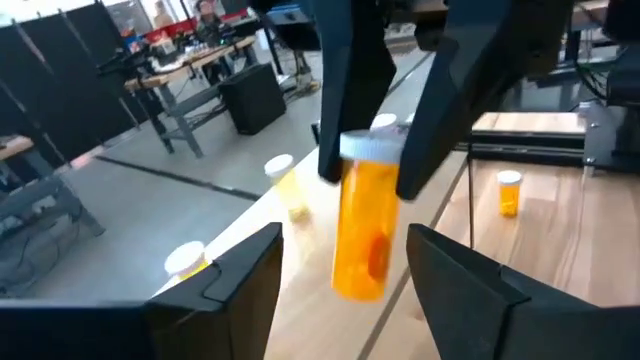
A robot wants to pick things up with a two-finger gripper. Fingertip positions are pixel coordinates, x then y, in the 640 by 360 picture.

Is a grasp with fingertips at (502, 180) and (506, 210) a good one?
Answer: Yes

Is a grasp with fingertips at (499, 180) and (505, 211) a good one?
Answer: Yes

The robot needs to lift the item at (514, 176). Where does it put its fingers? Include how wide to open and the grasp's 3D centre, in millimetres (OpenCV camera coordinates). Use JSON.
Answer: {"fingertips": [[489, 194], [529, 196]], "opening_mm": 47, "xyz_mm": [249, 17, 429]}

